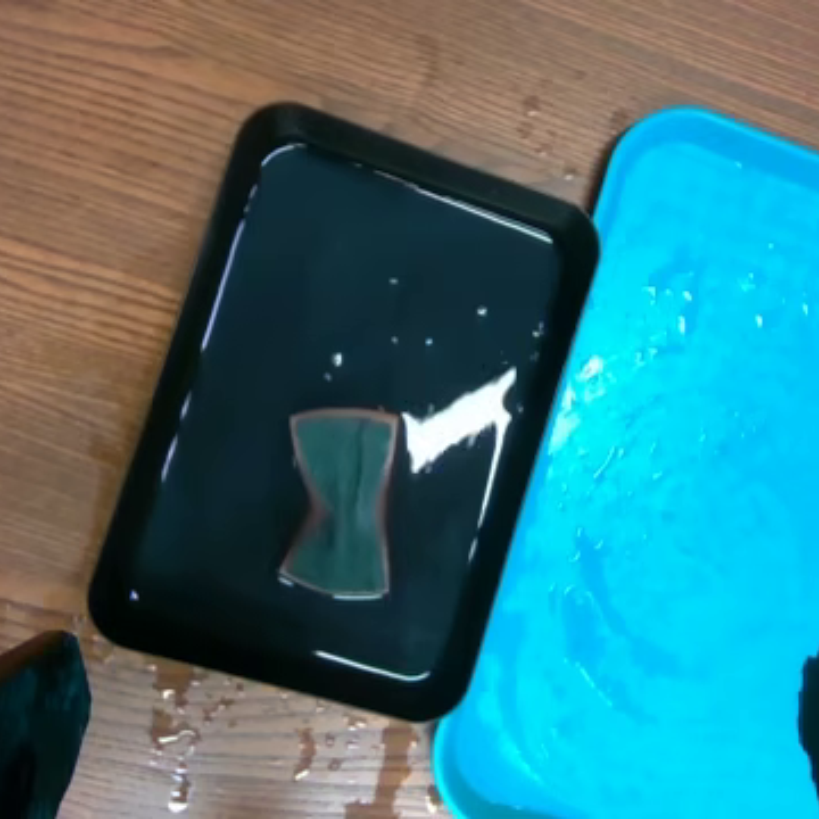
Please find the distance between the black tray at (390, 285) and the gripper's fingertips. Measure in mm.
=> 315 mm
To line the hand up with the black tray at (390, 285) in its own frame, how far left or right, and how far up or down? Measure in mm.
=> left 30 mm, down 41 mm
